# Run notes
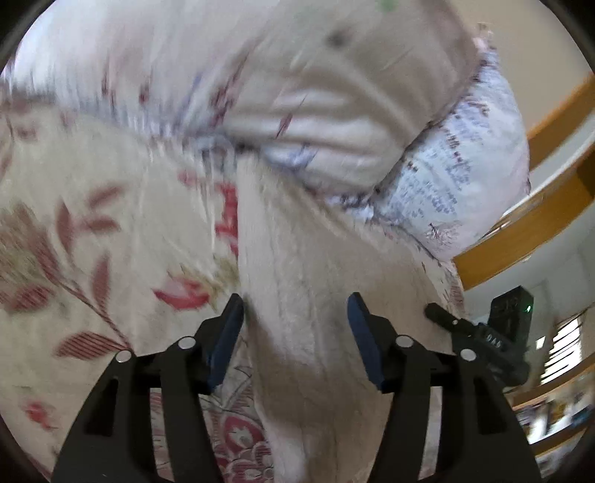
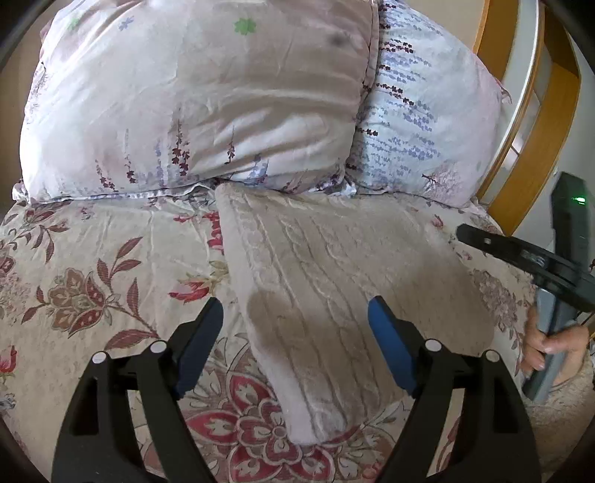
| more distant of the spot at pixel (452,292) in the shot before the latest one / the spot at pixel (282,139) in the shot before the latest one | spot at pixel (452,292) in the shot before the latest one |
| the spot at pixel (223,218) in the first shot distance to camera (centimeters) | 17.2 |
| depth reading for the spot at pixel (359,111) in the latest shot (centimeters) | 31.9 |
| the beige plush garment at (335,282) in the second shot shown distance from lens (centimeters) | 14.6 |
